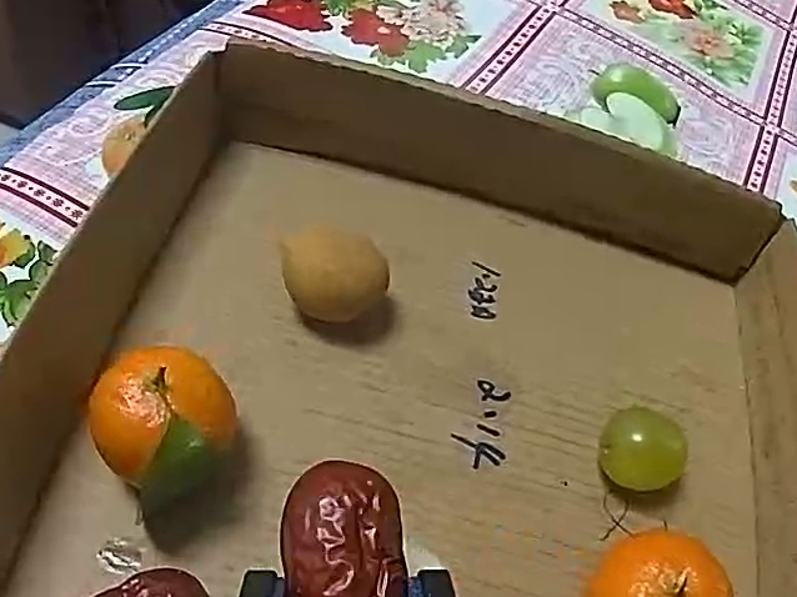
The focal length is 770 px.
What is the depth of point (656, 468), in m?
0.190
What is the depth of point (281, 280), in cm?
22.5
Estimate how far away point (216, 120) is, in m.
0.246
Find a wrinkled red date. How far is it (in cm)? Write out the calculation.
Pixel: (344, 521)
Edge pixels: (281, 556), (404, 556)
Apparent size = 404 - 281 = 123 px
Real size: about 1.9 cm
Depth = focal length * real size / apparent size = 770 * 1.9 / 123 = 11.9 cm
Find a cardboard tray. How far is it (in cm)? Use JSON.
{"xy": [642, 277], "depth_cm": 24.7}
